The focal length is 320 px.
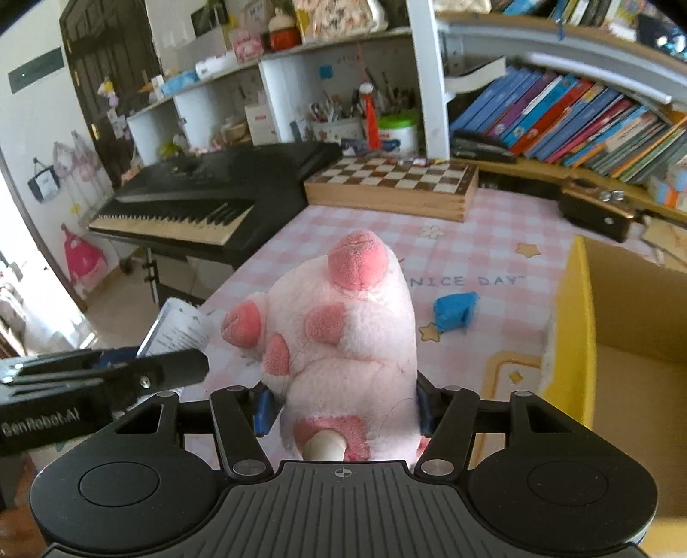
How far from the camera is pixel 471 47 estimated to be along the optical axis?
54.3 cm

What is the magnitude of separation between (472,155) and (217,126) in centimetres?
88.1

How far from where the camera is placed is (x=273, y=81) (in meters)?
0.650

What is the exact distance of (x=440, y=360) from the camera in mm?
287

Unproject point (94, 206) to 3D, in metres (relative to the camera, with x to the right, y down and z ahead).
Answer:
(-1.823, -0.658, 1.736)

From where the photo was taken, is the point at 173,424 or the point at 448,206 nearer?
the point at 173,424

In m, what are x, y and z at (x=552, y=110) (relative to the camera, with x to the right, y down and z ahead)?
(0.383, -0.346, 0.427)

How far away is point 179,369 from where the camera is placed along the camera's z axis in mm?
137

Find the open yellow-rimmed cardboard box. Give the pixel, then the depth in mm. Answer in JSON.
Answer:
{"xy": [579, 318], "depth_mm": 164}

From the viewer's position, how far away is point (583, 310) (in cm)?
15.7

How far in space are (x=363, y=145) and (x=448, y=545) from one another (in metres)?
0.800

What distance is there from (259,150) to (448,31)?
0.523 metres

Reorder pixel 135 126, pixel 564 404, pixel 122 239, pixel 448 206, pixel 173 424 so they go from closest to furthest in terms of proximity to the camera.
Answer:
pixel 173 424, pixel 564 404, pixel 448 206, pixel 122 239, pixel 135 126

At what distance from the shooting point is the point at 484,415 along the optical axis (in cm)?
8.1

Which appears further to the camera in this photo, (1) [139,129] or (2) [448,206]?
(1) [139,129]

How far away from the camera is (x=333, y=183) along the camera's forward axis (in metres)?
0.521

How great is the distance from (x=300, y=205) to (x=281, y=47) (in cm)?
39.9

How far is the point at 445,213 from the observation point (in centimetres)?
45.3
